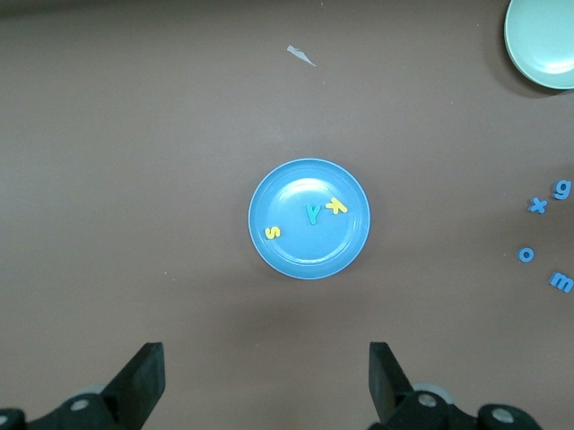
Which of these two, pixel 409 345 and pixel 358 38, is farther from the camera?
pixel 409 345

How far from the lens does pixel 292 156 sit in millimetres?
581

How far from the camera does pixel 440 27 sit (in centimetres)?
56.6

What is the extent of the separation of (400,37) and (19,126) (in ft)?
2.123

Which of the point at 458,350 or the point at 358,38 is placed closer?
the point at 358,38

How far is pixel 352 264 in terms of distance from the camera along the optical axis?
59.6 centimetres

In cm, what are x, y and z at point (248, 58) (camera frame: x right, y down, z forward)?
(-6.7, -26.3, 56.7)

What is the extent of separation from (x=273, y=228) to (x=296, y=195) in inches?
2.61

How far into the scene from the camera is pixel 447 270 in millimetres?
599

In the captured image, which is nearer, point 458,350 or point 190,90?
point 190,90

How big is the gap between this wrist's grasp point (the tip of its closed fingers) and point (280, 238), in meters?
0.419

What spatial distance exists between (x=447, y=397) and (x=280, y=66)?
644 millimetres

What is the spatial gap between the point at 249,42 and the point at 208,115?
13.6 centimetres

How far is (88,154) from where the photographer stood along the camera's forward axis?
0.576 metres

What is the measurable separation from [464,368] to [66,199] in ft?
2.459

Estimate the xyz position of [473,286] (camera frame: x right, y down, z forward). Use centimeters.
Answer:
(32.1, 11.7, 60.2)

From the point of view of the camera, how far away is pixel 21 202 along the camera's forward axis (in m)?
0.581

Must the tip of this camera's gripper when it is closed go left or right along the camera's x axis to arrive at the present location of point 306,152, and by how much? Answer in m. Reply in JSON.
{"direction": "right", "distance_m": 0.038}

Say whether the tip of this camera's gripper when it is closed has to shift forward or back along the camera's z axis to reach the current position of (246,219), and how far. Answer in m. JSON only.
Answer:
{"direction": "forward", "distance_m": 0.424}

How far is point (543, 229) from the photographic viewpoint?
1.954 ft

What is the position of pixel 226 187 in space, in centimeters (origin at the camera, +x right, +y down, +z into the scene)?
(-10.6, -5.2, 58.3)

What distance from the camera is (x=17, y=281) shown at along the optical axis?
592 millimetres

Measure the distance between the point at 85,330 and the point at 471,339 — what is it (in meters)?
0.676

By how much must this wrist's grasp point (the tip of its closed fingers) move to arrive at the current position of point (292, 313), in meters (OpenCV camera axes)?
(0.016, 0.102, 0.437)

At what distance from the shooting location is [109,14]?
1.832ft
